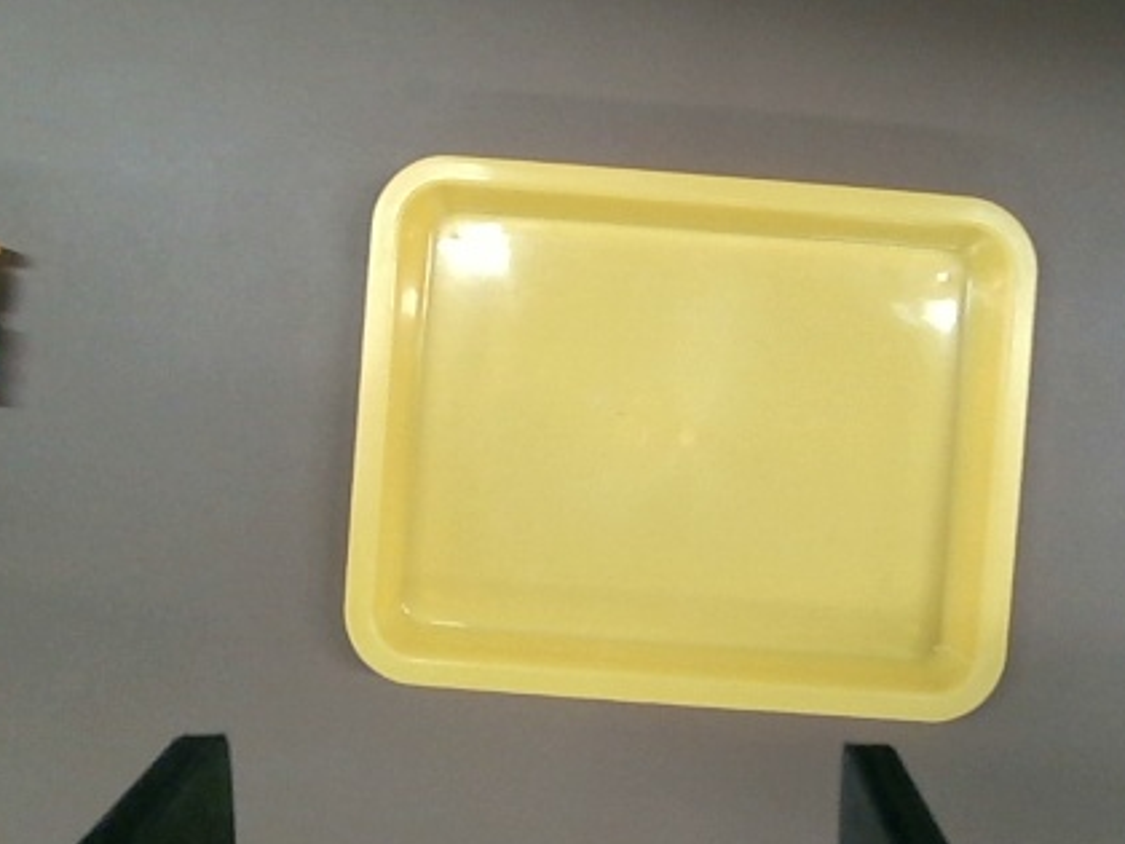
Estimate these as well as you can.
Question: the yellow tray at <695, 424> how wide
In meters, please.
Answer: 0.333 m or so.

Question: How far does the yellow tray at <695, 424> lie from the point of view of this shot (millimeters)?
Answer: About 545 mm.

